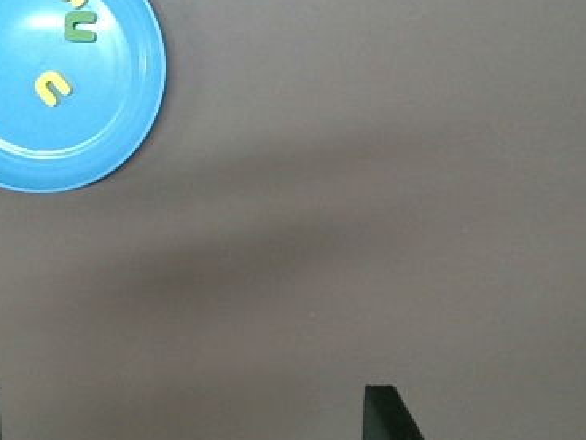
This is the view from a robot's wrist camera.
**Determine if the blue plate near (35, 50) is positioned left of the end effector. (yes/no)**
yes

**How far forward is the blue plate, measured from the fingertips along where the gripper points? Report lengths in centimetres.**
Approx. 33.0 centimeters.

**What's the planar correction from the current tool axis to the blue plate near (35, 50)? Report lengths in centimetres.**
Left 13.7 centimeters, then up 12.3 centimeters.

